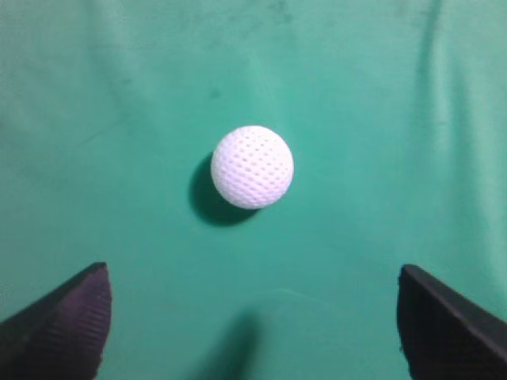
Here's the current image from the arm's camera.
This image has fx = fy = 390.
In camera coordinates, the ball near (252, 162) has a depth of 7 inches.
